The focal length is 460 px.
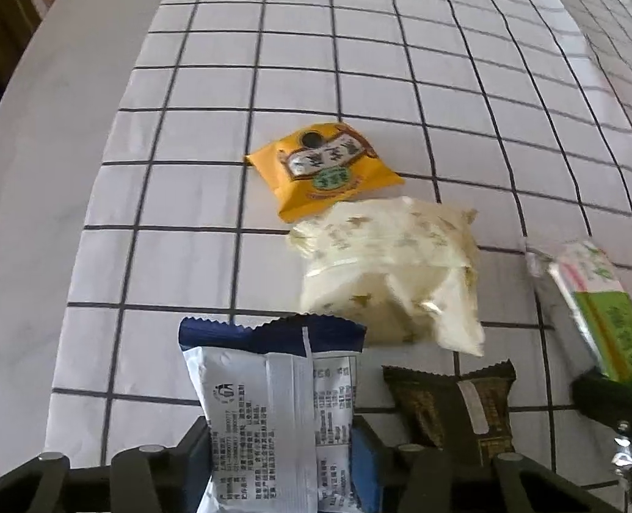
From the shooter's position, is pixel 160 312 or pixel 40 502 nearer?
pixel 40 502

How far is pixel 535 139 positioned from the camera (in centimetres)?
25.0

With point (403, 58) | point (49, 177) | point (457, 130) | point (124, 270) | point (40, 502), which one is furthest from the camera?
point (403, 58)

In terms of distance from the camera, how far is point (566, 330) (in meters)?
0.185

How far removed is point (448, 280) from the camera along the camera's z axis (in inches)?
6.10

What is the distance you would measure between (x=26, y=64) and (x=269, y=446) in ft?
0.954

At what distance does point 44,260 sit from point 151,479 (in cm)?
14.6

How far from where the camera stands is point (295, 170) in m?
0.190

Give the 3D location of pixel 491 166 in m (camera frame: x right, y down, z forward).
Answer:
(0.095, -0.051, 0.234)

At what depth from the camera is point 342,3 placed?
293mm

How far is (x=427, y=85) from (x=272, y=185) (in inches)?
5.10

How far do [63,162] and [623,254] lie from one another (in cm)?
31.1

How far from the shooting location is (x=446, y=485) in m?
0.078

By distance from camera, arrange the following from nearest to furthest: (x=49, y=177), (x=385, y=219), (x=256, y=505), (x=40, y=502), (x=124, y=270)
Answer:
(x=40, y=502) → (x=256, y=505) → (x=385, y=219) → (x=124, y=270) → (x=49, y=177)

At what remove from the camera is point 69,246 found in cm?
18.8

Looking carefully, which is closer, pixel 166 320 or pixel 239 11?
pixel 166 320

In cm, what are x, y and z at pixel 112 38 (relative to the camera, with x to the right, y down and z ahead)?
(-13.1, -15.1, 26.1)

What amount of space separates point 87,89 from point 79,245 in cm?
11.1

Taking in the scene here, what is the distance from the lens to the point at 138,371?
6.53 inches

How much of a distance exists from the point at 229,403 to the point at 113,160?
14.4 cm

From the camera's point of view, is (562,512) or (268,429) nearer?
(562,512)

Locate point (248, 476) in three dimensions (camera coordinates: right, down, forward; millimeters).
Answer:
(-20, 67, 127)

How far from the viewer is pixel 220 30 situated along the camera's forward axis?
0.874ft
